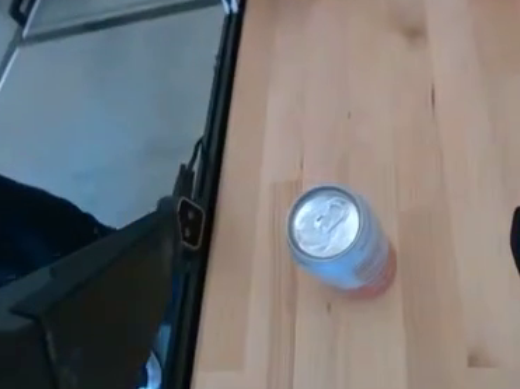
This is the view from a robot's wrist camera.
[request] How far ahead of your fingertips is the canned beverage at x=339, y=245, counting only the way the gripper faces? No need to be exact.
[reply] Roughly 163 mm.
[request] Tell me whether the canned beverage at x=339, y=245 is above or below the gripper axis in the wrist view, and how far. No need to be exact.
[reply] Down 110 mm.
